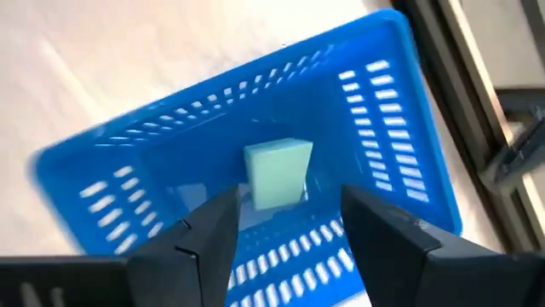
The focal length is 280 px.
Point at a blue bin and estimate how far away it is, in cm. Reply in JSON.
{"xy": [332, 93], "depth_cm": 17.3}
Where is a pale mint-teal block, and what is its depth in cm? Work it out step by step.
Position in the image: (277, 159)
Endpoints: (249, 178), (306, 167)
Apparent span = √((306 - 249)² + (178 - 167)²) = 58 px
True span ≈ 3.3 cm
Distance = focal length · true span / apparent span = 280 · 3.3 / 58 = 15.9 cm
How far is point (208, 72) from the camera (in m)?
0.166
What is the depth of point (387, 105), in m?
0.147
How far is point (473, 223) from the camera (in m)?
0.212
